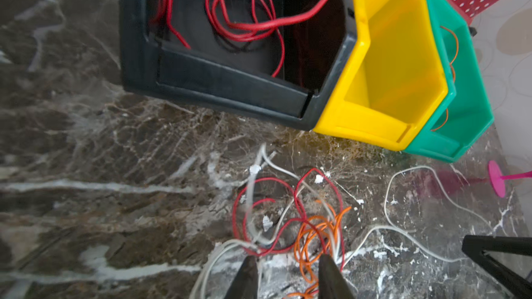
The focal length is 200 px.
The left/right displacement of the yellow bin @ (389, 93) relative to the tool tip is 11.5 cm right.
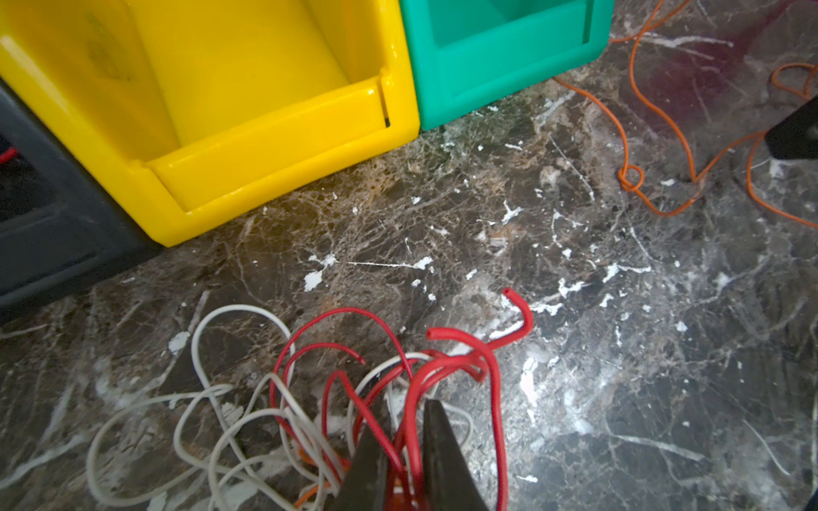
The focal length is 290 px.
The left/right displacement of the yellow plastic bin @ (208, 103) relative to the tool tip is 11.0 cm left.
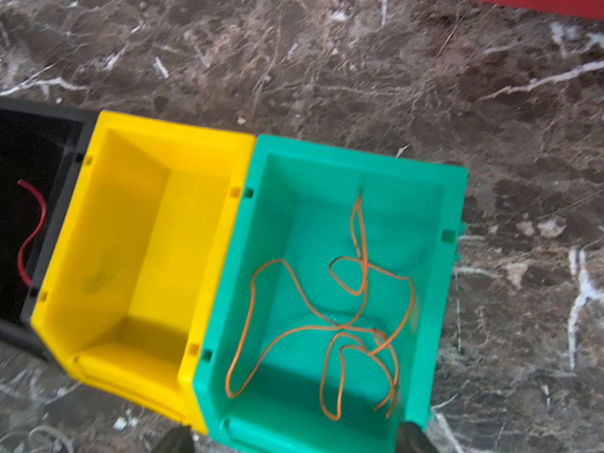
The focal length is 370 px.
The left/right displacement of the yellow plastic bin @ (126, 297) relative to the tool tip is 13.9 cm left.
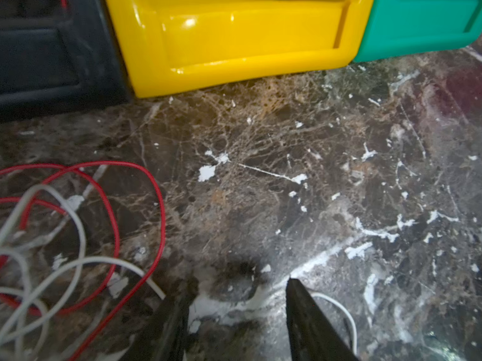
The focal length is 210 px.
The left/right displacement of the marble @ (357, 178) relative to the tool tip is 7.9 cm right.
